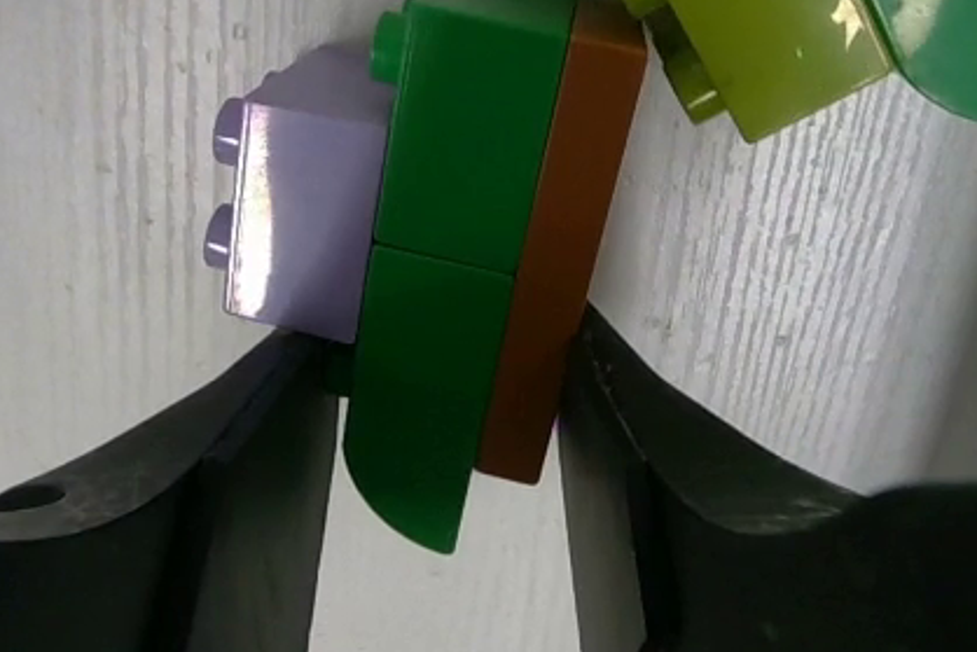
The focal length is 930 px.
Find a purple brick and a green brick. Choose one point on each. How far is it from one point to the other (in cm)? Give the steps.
Purple brick: at (302, 141), depth ≈ 11.5 cm
Green brick: at (473, 47), depth ≈ 10.6 cm
Offset in the image plane ≈ 2.4 cm
Depth offset = 11.5 − 10.6 = 0.9 cm
Straight-line distance = √(offset in the image plane² + depth offset²) = √(2.4² + 0.9²) = 2.6 cm
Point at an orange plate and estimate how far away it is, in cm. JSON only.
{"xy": [604, 54], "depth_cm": 10.5}
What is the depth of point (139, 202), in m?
0.16
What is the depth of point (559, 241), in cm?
11.4
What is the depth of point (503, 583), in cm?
18.1
